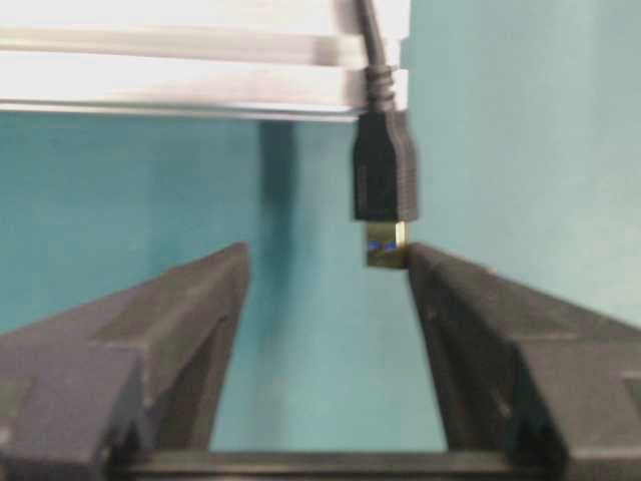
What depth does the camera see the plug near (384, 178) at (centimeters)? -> ~15.7 centimeters
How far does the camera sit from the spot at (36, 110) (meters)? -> ~0.172 meters
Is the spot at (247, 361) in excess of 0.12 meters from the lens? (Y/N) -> Y
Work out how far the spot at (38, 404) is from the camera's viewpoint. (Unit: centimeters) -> ~6.9 centimeters
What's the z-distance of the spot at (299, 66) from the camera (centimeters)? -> ~16.0 centimeters
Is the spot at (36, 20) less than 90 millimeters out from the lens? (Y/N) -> N
